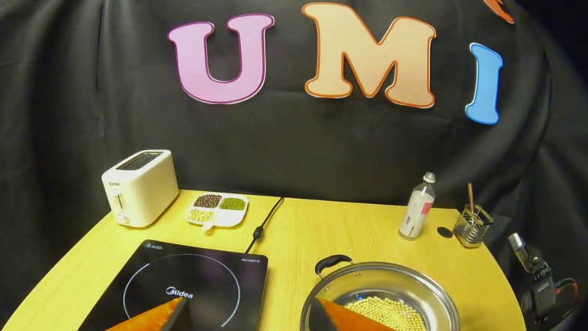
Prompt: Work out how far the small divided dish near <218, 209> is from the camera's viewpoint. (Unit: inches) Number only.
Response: 24.0

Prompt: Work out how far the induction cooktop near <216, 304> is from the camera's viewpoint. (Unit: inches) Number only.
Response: 11.4

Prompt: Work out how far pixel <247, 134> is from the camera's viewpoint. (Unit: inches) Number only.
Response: 26.1

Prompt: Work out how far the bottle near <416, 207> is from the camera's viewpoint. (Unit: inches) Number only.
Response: 20.6

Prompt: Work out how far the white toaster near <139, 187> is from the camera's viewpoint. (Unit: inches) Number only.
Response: 18.8

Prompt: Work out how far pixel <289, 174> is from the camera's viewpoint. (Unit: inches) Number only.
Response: 27.6

